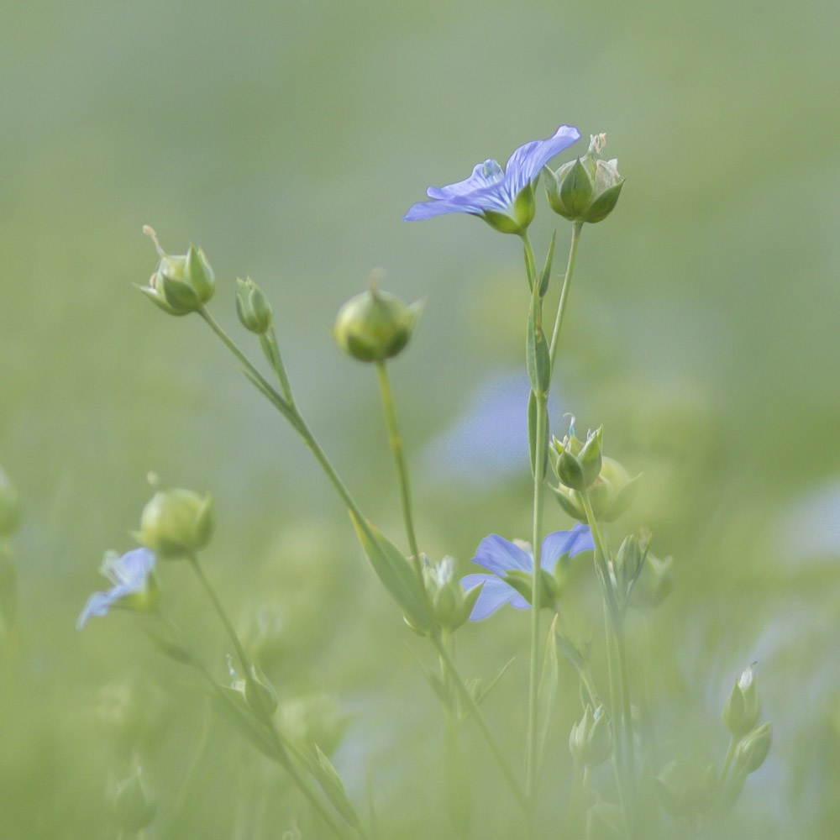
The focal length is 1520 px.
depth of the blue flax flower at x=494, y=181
roughly 174 mm
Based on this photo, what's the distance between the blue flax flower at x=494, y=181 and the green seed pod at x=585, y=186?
roughly 13 mm
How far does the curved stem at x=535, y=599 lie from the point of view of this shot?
roughly 145 mm
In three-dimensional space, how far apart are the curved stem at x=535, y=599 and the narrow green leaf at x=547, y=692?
roughly 22 mm
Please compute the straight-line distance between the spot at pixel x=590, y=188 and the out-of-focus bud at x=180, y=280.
roughly 45 mm
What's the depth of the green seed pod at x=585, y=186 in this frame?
roughly 165 mm
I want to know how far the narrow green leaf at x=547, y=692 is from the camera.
roughly 162 mm
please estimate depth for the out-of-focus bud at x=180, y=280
roughly 162 mm
